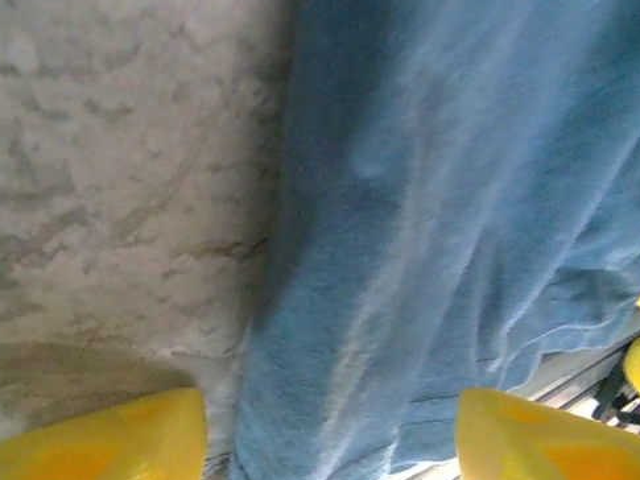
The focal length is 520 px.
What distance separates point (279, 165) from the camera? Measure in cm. 7.6 cm.
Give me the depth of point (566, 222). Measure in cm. 11.0 cm.
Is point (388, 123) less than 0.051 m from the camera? Nope.
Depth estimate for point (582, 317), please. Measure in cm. 15.6 cm.
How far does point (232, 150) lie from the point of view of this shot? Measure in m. 0.070 m.
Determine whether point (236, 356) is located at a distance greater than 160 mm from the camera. Nope.
